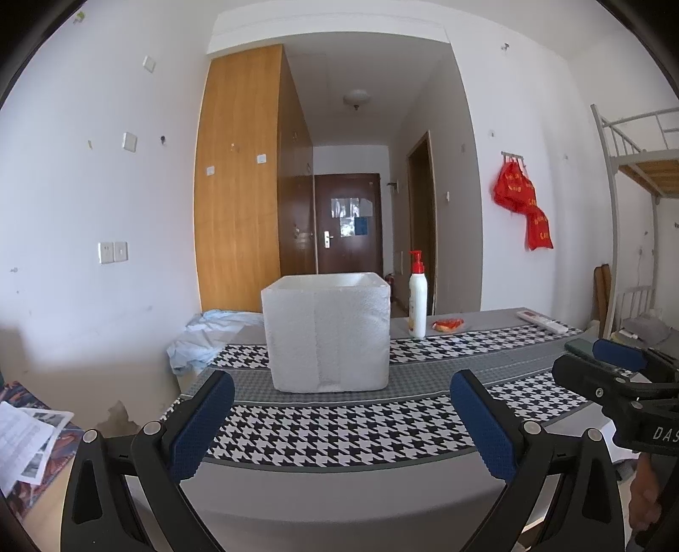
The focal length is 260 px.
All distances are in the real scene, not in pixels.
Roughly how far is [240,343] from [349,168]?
12.782 feet

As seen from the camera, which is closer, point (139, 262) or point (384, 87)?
point (139, 262)

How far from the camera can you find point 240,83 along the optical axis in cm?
130.3

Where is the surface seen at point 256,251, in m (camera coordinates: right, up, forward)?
(-0.532, 0.272, 1.556)

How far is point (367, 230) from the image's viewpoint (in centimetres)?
401.5

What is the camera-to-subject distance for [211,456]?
0.234m

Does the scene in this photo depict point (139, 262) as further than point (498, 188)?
No

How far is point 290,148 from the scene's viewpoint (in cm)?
186.2

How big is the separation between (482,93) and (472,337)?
1.802m

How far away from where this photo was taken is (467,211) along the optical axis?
5.281 feet

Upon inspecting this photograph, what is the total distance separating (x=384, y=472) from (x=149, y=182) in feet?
4.907

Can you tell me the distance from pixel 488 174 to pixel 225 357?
172.5 centimetres

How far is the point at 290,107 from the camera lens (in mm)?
1753

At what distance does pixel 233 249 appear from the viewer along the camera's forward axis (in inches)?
61.01

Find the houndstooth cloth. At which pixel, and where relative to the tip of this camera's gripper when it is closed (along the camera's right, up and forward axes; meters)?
[340, 425], offset (-0.001, -0.132, 0.176)

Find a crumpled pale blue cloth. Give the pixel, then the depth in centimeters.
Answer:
(212, 336), 130.5 centimeters

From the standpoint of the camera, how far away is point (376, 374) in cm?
37.5

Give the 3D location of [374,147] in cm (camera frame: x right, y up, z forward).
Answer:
(54.8, 240.4, 376.1)

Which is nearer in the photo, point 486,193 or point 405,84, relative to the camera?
point 486,193

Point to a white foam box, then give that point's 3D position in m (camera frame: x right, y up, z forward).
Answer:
(326, 331), at (-0.021, -0.051, 0.360)
